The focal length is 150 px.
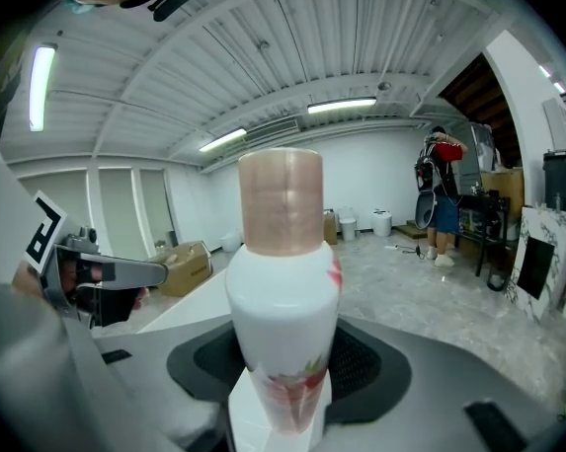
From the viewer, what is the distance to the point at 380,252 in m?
2.061

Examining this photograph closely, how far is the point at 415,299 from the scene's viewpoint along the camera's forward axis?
36.45 inches

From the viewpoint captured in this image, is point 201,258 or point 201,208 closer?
point 201,258

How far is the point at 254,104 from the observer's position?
2.049 meters

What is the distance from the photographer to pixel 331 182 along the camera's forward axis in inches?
134.01

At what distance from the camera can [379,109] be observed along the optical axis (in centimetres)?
243.1

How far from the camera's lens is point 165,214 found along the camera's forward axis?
2.968m

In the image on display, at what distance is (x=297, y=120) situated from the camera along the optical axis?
2865 mm

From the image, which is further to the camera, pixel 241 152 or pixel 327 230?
pixel 241 152

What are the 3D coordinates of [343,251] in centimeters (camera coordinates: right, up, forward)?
(106.2, -44.0, 247.3)

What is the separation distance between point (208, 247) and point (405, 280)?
14.164ft

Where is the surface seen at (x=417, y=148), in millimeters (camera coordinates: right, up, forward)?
(3244, 1964, 2640)

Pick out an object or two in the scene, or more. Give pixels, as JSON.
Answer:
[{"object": "bottle", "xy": [281, 308]}, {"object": "tan cap", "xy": [283, 198]}]

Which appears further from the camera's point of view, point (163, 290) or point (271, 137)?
point (271, 137)

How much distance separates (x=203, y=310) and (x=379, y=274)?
1749 mm

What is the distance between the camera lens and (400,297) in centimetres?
102.1

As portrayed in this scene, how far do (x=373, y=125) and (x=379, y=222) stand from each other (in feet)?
7.076

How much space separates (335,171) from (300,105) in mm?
1645
